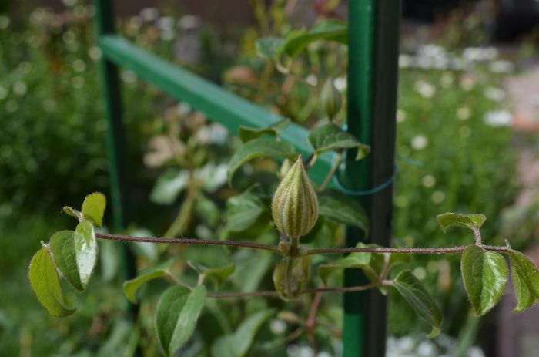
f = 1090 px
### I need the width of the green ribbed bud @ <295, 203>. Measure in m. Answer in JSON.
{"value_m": 0.022}

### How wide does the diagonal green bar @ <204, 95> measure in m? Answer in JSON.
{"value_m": 0.022}

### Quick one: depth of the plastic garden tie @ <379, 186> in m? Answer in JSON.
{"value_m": 0.602}

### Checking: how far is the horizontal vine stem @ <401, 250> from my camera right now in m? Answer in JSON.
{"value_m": 0.512}

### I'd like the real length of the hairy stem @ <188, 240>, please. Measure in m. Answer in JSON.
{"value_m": 0.087}

